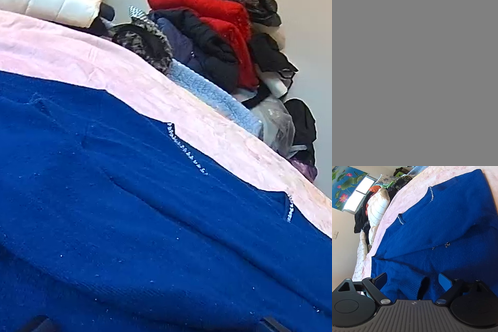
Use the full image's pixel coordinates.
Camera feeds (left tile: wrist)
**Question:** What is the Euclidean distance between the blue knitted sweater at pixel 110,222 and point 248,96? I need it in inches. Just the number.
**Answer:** 71.3

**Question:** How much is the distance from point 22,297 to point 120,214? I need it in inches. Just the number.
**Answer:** 3.7

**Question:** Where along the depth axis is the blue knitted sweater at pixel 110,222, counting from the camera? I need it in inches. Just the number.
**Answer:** 8.4

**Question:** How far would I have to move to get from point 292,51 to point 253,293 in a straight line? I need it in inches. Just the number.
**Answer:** 88.2

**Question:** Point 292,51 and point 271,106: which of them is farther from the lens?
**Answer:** point 292,51

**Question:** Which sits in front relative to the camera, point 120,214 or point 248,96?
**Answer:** point 120,214

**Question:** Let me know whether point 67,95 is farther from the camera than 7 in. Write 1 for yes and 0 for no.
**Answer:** 1

